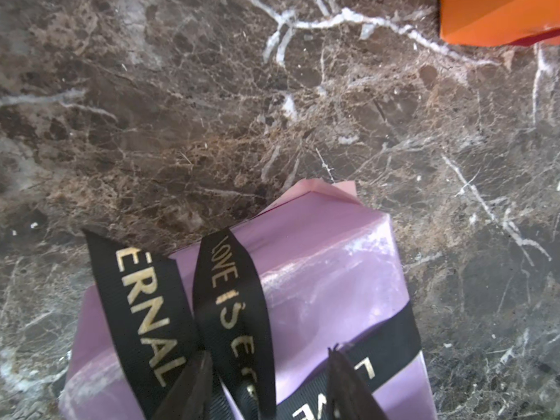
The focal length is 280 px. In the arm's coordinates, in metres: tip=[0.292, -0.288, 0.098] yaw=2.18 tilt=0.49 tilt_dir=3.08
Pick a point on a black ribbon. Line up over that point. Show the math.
Black ribbon: at (230, 288)
Going straight down, the gripper lands at: (268, 367)
Offset right in the image ≈ -0.011 m
Offset up in the image ≈ 0.025 m
Image right, in the arm's axes = (cos(yaw), sin(yaw)) = (cos(2.18), sin(2.18)) = (-0.572, 0.820)
Image up, in the arm's axes = (-sin(yaw), cos(yaw)) = (-0.820, -0.572)
Move = offset right × image right + offset up × image up = -0.011 × (-0.572, 0.820) + 0.025 × (-0.820, -0.572) = (-0.014, -0.023) m
New position = tip + move = (0.292, -0.288) + (-0.014, -0.023) = (0.278, -0.311) m
Length of the move = √((-0.014)² + (-0.023)²) = 0.027 m
Lined up before moving (within 0.02 m)? 0.027 ≥ 0.02, so no
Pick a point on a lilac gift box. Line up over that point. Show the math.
Lilac gift box: at (325, 264)
Going straight down, the gripper lands at: (268, 367)
Offset right in the image ≈ 0.026 m
Offset up in the image ≈ 0.030 m
Image right, in the arm's axes = (cos(yaw), sin(yaw)) = (cos(2.18), sin(2.18)) = (-0.572, 0.820)
Image up, in the arm's axes = (-sin(yaw), cos(yaw)) = (-0.820, -0.572)
Move = offset right × image right + offset up × image up = 0.026 × (-0.572, 0.820) + 0.030 × (-0.820, -0.572) = (-0.039, 0.004) m
New position = tip + move = (0.292, -0.288) + (-0.039, 0.004) = (0.253, -0.284) m
Length of the move = √((-0.039)² + 0.004²) = 0.039 m
Lined up before moving (within 0.02 m)? 0.039 ≥ 0.02, so no
